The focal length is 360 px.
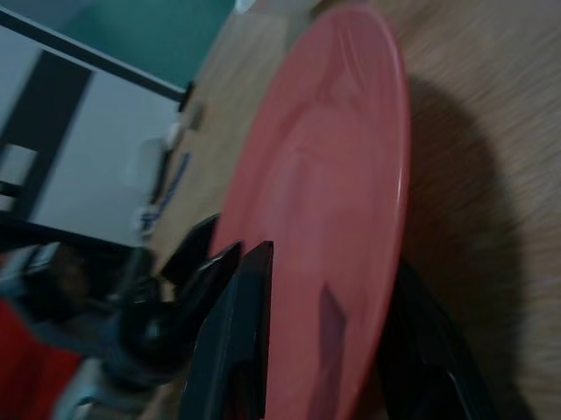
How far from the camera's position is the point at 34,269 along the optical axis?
0.213 meters

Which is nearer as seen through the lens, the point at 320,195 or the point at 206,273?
the point at 320,195

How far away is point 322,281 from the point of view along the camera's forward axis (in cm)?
13.8

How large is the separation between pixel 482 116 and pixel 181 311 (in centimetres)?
19.7

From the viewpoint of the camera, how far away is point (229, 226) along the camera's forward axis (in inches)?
10.00

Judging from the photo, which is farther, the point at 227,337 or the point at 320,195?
the point at 320,195

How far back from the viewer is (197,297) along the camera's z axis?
22.2cm

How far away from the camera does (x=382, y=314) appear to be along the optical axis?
68 mm

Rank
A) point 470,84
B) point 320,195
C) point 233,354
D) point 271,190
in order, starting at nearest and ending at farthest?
point 233,354, point 470,84, point 320,195, point 271,190

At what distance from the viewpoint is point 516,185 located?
9.4cm

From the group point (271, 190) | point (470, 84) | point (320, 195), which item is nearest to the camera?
point (470, 84)

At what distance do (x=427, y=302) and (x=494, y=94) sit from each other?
75 mm

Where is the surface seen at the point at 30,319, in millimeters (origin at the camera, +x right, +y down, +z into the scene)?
(-159, 70, 222)

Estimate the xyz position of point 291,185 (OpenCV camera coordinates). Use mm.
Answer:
(5, -13, 199)

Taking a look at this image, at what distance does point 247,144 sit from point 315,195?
0.354ft

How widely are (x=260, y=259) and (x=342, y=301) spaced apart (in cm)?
4.1

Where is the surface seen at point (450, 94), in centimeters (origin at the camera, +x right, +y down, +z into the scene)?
(6.1, -4.1, 12.9)

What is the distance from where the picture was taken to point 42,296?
220 mm

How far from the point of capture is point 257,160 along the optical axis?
24.8 cm

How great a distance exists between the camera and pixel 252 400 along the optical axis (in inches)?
2.56

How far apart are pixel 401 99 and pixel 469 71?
6.6 centimetres

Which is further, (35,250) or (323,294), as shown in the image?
(35,250)

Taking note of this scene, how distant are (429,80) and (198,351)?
0.132m
